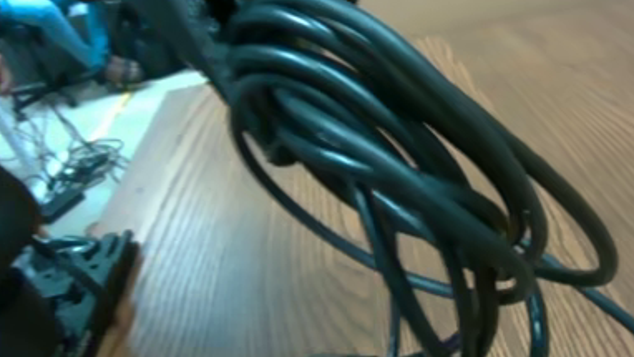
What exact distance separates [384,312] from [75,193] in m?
2.32

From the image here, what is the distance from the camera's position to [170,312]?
42.2cm

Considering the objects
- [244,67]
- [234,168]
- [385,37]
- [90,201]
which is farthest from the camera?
[90,201]

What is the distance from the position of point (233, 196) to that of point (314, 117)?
0.45 meters

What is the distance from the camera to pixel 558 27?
75.2 cm

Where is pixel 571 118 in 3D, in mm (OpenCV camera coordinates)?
(261, -62, 533)

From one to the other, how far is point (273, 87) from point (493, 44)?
0.69 m

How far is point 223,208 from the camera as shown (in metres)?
0.54

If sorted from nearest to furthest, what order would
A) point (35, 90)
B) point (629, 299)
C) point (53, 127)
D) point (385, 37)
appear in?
point (385, 37)
point (629, 299)
point (53, 127)
point (35, 90)

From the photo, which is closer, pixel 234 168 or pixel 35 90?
pixel 234 168

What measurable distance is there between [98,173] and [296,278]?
2341 mm

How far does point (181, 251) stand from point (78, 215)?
1966 millimetres

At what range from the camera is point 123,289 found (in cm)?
46.1

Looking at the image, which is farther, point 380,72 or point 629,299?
point 629,299

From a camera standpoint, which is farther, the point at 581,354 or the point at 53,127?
the point at 53,127

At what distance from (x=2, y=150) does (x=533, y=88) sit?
9.239ft

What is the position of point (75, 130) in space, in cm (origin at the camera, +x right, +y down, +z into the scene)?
(-129.1, -25.3, 305.8)

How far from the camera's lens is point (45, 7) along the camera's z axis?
321.3 cm

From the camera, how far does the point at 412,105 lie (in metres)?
0.10

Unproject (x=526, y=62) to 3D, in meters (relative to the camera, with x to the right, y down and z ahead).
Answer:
(0.268, -0.148, 0.676)

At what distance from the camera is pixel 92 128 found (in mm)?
3044

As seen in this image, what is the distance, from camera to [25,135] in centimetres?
312.8

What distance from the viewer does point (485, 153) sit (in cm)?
10.4
